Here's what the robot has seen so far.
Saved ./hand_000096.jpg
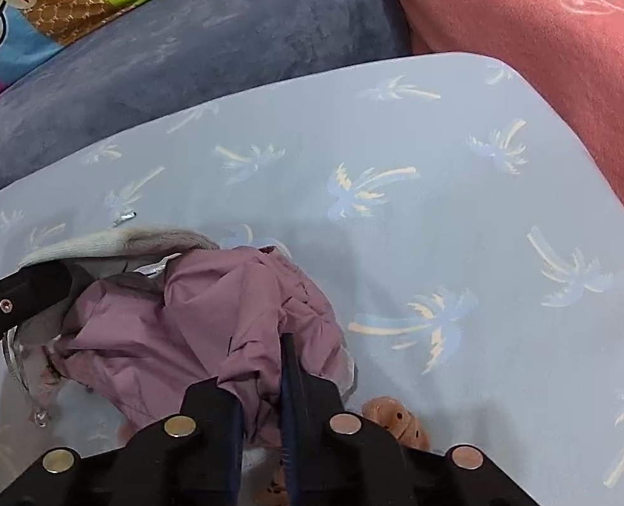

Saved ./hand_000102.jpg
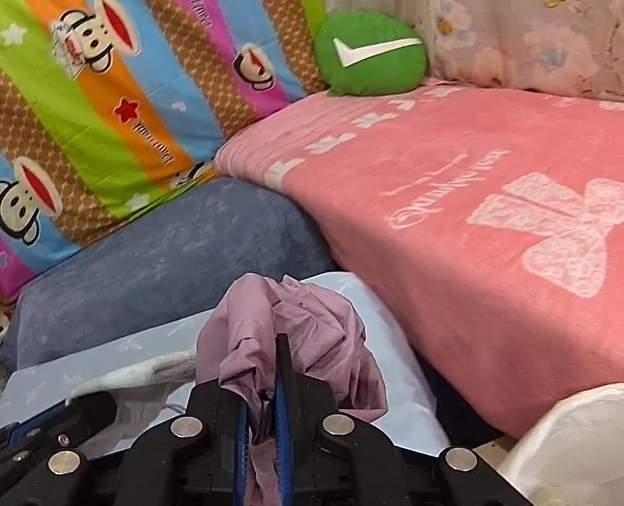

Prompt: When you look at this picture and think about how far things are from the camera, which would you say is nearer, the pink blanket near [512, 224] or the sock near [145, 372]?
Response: The sock

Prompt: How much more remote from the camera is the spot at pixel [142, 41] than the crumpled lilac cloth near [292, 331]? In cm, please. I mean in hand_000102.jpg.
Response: 70.4 centimeters

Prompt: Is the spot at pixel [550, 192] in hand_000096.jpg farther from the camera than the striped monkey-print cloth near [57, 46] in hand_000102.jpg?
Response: No

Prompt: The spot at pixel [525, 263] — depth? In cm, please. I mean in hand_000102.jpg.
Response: 41.1 centimeters

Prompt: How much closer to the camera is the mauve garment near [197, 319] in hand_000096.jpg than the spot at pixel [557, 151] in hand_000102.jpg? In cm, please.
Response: 45.7 centimeters

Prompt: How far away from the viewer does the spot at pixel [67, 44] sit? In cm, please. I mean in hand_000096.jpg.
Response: 60.5 centimeters

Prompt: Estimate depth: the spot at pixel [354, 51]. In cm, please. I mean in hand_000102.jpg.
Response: 110.3 centimeters

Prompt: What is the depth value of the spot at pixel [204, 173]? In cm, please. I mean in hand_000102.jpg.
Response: 111.7 centimeters

